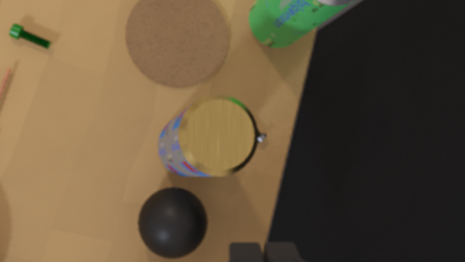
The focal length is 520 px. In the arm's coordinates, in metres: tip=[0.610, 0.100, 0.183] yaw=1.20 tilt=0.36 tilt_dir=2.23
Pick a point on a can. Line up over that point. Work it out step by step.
Can: at (210, 138)
Where the gripper would land: (167, 210)
Offset right in the picture ≈ 0.016 m
Offset up in the picture ≈ 0.049 m
Picture right, in the arm's axes = (cos(yaw), sin(yaw)) = (cos(1.20), sin(1.20)) = (0.362, 0.932)
Picture up, in the arm's axes = (-sin(yaw), cos(yaw)) = (-0.932, 0.362)
Move = offset right · picture right + offset up · picture up = 0.016 · (0.362, 0.932) + 0.049 · (-0.932, 0.362) = (-0.040, 0.033) m
Goal = tip + move = (0.610, 0.100) + (-0.040, 0.033) = (0.570, 0.133) m
Distance to move = √((-0.040)² + 0.033²) = 0.052 m
Lined up already (within 0.02 m)? 0.052 ≥ 0.02, so no
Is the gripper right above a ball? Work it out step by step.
Ball: at (172, 222)
Where the gripper would land: (167, 210)
Offset right in the picture ≈ 0.004 m
Offset up in the picture ≈ -0.009 m
Picture right, in the arm's axes = (cos(yaw), sin(yaw)) = (cos(1.20), sin(1.20)) = (0.362, 0.932)
Picture up, in the arm's axes = (-sin(yaw), cos(yaw)) = (-0.932, 0.362)
Move = offset right · picture right + offset up · picture up = 0.004 · (0.362, 0.932) + (-0.009) · (-0.932, 0.362) = (0.010, 0.000) m
Goal = tip + move = (0.610, 0.100) + (0.010, 0.000) = (0.620, 0.100) m
Distance to move = √(0.010² + 0.000²) = 0.010 m
Lined up (within 0.02 m)? 0.010 < 0.02, so yes
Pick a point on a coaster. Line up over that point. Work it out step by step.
Coaster: at (176, 36)
Where the gripper would land: (167, 210)
Offset right in the picture ≈ 0.011 m
Offset up in the picture ≈ 0.150 m
Picture right, in the arm's axes = (cos(yaw), sin(yaw)) = (cos(1.20), sin(1.20)) = (0.362, 0.932)
Picture up, in the arm's axes = (-sin(yaw), cos(yaw)) = (-0.932, 0.362)
Move = offset right · picture right + offset up · picture up = 0.011 · (0.362, 0.932) + 0.150 · (-0.932, 0.362) = (-0.136, 0.065) m
Goal = tip + move = (0.610, 0.100) + (-0.136, 0.065) = (0.474, 0.165) m
Distance to move = √((-0.136)² + 0.065²) = 0.151 m
Lined up already (within 0.02 m)? 0.151 ≥ 0.02, so no
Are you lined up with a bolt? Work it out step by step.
Bolt: at (27, 36)
Where the gripper would land: (167, 210)
Offset right in the picture ≈ -0.116 m
Offset up in the picture ≈ 0.142 m
Picture right, in the arm's axes = (cos(yaw), sin(yaw)) = (cos(1.20), sin(1.20)) = (0.362, 0.932)
Picture up, in the arm's axes = (-sin(yaw), cos(yaw)) = (-0.932, 0.362)
Move = offset right · picture right + offset up · picture up = -0.116 · (0.362, 0.932) + 0.142 · (-0.932, 0.362) = (-0.174, -0.057) m
Goal = tip + move = (0.610, 0.100) + (-0.174, -0.057) = (0.436, 0.043) m
Distance to move = √((-0.174)² + (-0.057)²) = 0.183 m
Lined up (within 0.02 m)? 0.183 ≥ 0.02, so no
